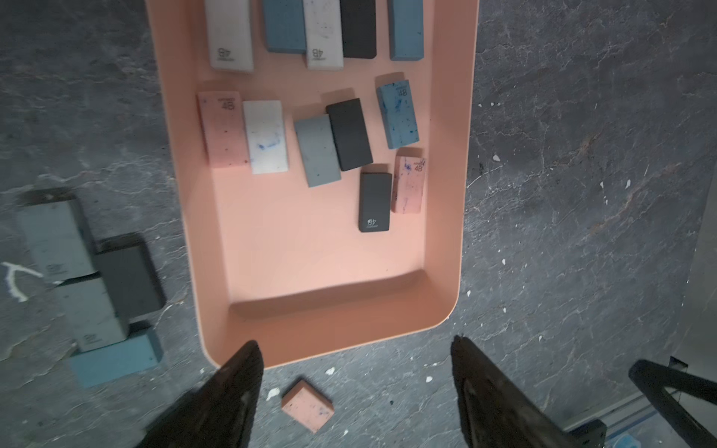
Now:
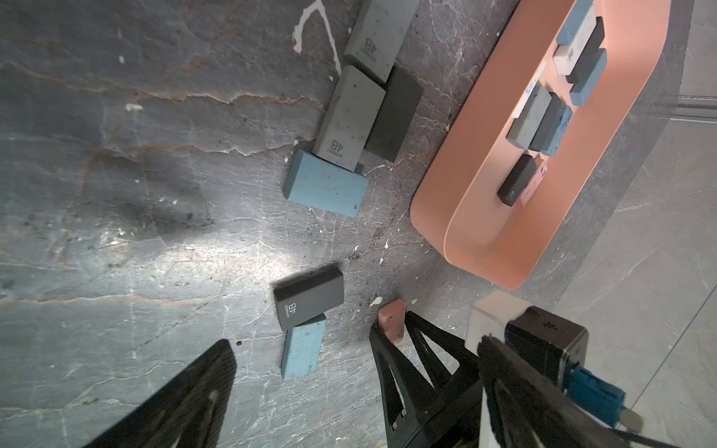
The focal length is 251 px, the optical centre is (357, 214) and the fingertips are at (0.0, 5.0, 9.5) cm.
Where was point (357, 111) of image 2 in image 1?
[85, 307]
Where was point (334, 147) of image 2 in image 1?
[89, 339]
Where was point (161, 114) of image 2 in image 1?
out of view
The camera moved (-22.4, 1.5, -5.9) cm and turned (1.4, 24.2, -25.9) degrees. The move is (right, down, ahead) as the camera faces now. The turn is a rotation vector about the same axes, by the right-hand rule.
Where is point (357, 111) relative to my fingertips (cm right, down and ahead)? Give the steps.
Same point in image 1: (85, 307)
Lens distortion: small
Corrected for the turn = (85, 307) rotated by (-1.4, -24.2, 25.9) degrees = (-450, 102)
Disparity in x = -450 - 357 = -807 px
Pixels from centre = -450 - 357 = -807 px
Depth = (focal length * move right - pixels from centre * move ahead) / disparity = (251 * (-22.4) - (-807) * (-5.9)) / (-807) = (-5622.4 - 4761.3) / (-807) = -10383.7 / (-807) = 12.9 cm
Right of the camera: about 0.0 cm
Down from the camera: about -5.0 cm
Offset = (right, down, depth) - fingertips = (0.0, -5.0, 12.9) - (0.0, 5.0, 9.5) = (0.0, -10.0, 3.4) cm
Is that point where the fingertips would close? no
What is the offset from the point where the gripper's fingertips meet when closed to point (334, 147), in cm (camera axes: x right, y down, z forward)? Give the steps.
Same point in image 1: (89, 339)
Lens distortion: small
Corrected for the turn = (89, 339) rotated by (-1.4, -24.2, 25.9) degrees = (-489, 169)
Disparity in x = -489 - 334 = -823 px
Pixels from centre = -489 - 357 = -846 px
Depth = (focal length * move right - pixels from centre * move ahead) / disparity = (251 * (-22.4) - (-846) * (-5.9)) / (-823) = (-5622.4 - 4991.4) / (-823) = -10613.8 / (-823) = 12.9 cm
Right of the camera: about -1.2 cm
Down from the camera: about -3.2 cm
Offset = (right, down, depth) - fingertips = (-1.2, -3.2, 12.9) - (0.0, 5.0, 9.5) = (-1.2, -8.2, 3.4) cm
Is that point where the fingertips would close? no
